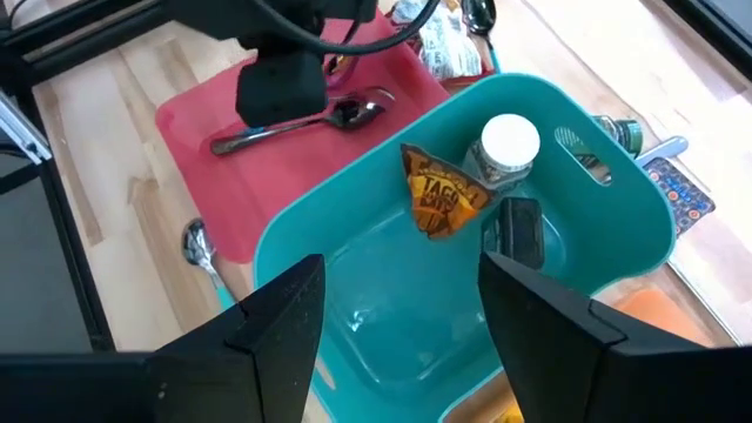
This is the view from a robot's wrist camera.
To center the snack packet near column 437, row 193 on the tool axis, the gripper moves 1.7 in to the right and 1.8 in down.
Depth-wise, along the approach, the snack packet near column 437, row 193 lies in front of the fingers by 8.5 in.
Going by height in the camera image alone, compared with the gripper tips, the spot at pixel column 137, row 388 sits lower.
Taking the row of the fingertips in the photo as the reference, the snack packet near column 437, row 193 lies above it.
